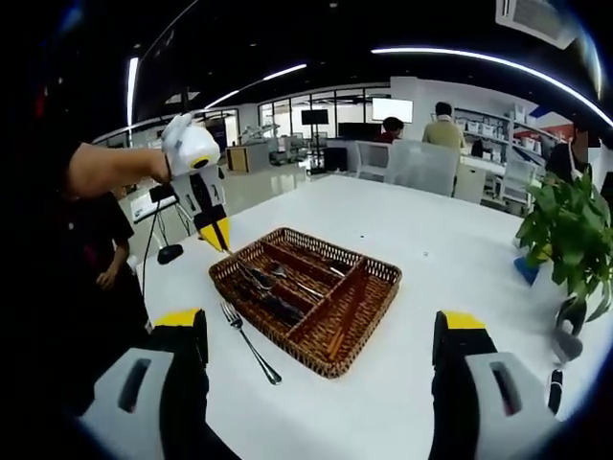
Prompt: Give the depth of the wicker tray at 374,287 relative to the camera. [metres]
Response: About 0.41m.

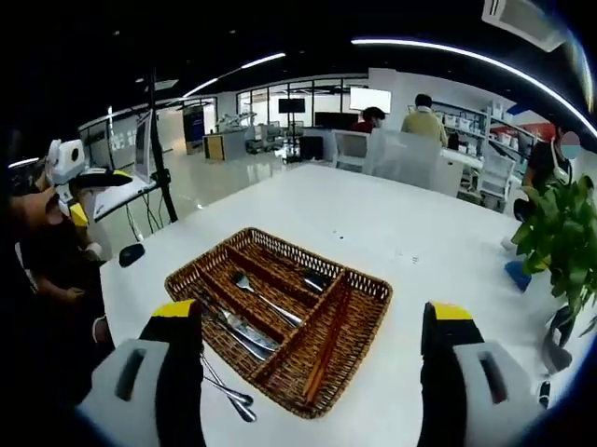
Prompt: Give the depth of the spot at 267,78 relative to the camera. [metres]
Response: About 4.97m.

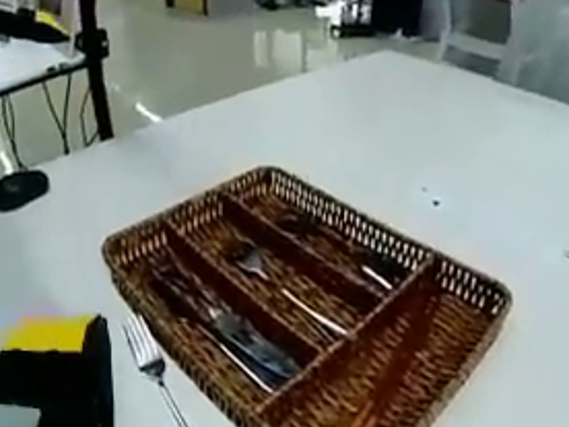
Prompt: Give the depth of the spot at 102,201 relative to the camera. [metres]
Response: About 0.60m.

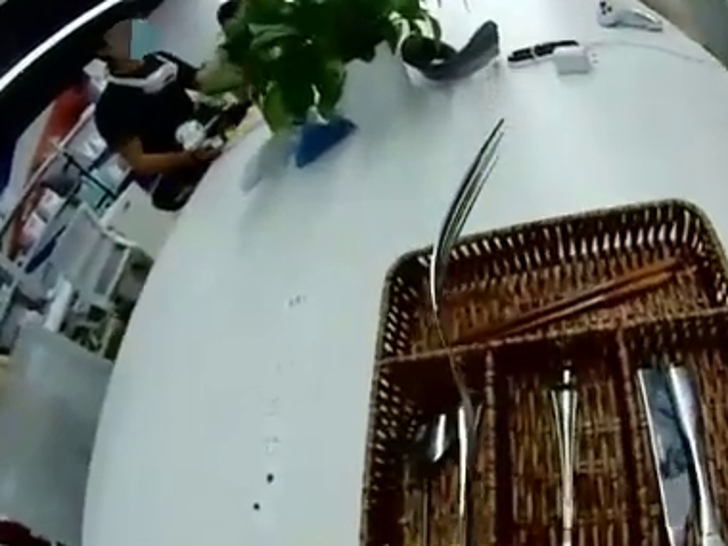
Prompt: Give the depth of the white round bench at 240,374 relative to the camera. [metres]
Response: About 0.45m.

